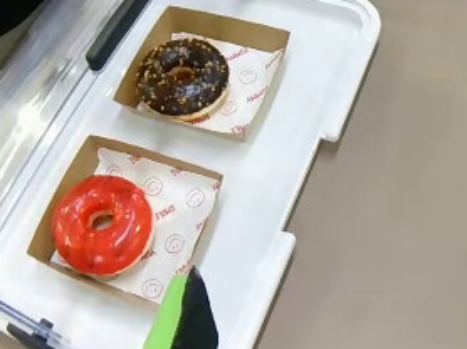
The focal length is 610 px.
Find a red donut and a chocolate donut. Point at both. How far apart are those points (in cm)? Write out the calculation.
Red donut: pixel (103, 220), depth ~ 51.2 cm
Chocolate donut: pixel (183, 72), depth ~ 59.8 cm
Offset in the image plane ~ 14.5 cm
Depth offset = 59.8 - 51.2 = 8.6 cm
Total distance = sqrt(offset in the image plane**2 + depth offset**2) = sqrt(14.5**2 + 8.6**2) = 16.9 cm
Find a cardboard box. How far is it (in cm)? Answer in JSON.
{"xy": [177, 22], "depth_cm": 64.0}
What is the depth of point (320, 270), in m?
0.509
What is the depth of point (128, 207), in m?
0.509
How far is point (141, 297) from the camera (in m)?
0.482
